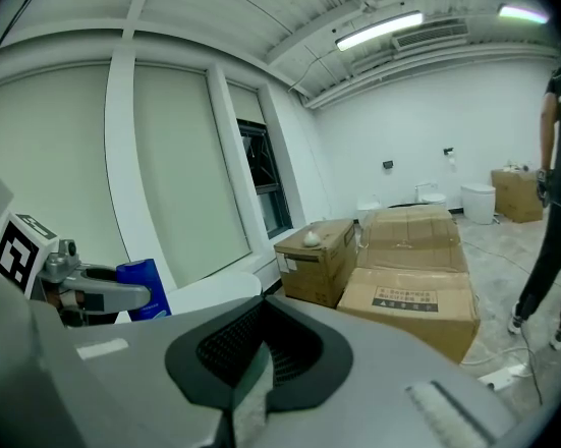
1. Point (379, 188) or point (195, 229), farther from camera?
Point (379, 188).
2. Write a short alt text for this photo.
A wide-angle view of a white room with cardboard boxes, tall covered windows, toilets along the far wall and a person standing at the right.
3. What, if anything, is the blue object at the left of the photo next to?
It is at the end of a grey mechanical arm or gripper, beside a white block with a black-and-white marker.
4. How much farther from the camera is point (253, 215) than point (338, 241)?
Roughly 0.28 m.
5. Give an estimate of the distance between point (406, 175) and the spot seen at (152, 273).
Roughly 3.06 m.
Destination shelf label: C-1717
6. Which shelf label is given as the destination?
C-1717
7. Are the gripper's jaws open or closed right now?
Can't tell for sure
